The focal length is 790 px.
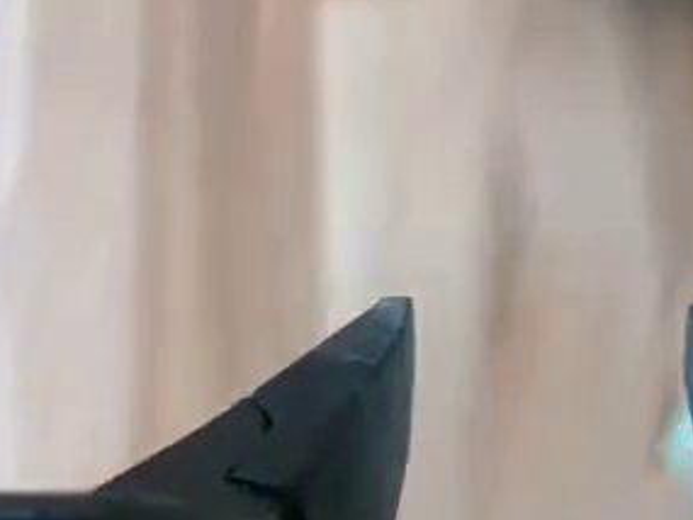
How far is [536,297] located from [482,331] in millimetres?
17

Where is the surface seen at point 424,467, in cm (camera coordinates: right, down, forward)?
(2.1, 5.4, 21.0)

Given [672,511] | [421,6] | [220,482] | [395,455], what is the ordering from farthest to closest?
1. [421,6]
2. [672,511]
3. [395,455]
4. [220,482]

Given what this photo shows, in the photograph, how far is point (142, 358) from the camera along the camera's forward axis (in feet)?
0.755

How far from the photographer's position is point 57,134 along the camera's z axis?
9.62 inches

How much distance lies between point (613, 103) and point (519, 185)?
3.6cm

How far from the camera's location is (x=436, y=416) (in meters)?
0.211

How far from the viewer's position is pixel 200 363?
227 millimetres

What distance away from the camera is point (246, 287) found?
22.6 cm

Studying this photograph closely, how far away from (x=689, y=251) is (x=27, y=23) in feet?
0.672

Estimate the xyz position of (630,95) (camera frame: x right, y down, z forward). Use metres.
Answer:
(0.079, -0.046, 0.209)

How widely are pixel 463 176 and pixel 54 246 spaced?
4.61 inches

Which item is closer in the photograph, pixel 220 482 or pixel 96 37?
pixel 220 482

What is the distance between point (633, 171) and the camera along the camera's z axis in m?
0.206

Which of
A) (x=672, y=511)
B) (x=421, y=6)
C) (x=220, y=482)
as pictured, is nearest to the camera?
(x=220, y=482)

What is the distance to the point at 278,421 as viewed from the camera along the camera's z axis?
0.244 ft

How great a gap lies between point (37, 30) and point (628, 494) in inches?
8.46

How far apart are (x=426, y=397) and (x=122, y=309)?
8.8 cm

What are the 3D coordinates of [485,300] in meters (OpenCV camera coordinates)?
(0.038, 0.011, 0.211)

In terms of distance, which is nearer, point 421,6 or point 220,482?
point 220,482

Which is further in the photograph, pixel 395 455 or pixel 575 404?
pixel 575 404

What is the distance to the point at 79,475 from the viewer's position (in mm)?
230

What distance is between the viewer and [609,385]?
0.660 ft
